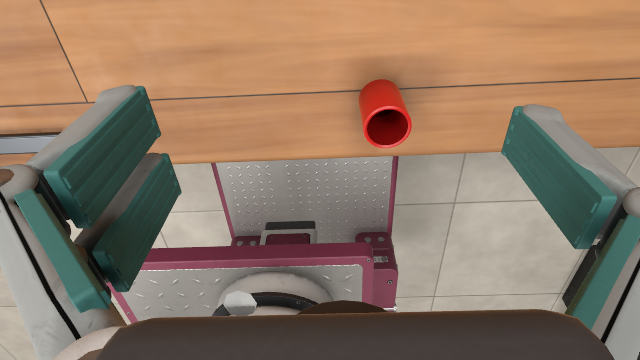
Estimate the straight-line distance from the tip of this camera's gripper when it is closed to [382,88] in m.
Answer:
0.211

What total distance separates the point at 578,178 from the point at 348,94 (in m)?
0.272

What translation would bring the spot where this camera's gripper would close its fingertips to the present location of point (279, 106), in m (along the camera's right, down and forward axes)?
(-0.044, -0.055, 0.228)

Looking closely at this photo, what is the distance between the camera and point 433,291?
5.884 ft

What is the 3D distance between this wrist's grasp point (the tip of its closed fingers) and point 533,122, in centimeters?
6.3

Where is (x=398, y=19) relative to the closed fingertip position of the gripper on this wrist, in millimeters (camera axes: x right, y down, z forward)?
(61, -118, 179)

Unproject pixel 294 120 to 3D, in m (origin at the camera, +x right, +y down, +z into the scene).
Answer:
(-0.025, -0.059, 0.369)

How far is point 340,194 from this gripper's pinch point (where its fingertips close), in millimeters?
996

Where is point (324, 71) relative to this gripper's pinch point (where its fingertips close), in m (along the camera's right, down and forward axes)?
(-0.001, -0.083, 0.207)

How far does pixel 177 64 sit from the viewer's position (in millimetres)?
336

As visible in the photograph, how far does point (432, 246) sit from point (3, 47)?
5.052ft

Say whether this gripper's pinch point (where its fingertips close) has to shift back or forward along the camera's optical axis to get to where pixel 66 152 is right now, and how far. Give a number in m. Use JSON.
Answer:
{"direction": "back", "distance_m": 0.042}

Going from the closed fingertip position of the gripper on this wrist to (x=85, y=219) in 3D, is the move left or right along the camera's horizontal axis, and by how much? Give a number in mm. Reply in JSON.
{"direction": "left", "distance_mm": 62}

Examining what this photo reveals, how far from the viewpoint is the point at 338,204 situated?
1.148 metres

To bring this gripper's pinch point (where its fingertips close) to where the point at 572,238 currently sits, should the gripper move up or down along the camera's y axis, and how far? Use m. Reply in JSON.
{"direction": "down", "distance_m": 0.031}

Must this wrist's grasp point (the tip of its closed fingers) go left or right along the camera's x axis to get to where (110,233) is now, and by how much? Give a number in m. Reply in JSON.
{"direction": "left", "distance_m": 0.063}

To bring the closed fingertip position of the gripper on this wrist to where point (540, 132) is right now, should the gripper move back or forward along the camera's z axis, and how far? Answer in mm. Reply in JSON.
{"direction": "back", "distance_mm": 22}

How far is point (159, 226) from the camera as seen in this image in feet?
0.418

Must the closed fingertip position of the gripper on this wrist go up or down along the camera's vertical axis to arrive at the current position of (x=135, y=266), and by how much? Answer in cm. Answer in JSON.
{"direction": "down", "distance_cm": 4.1}

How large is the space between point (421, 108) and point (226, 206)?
2.955ft
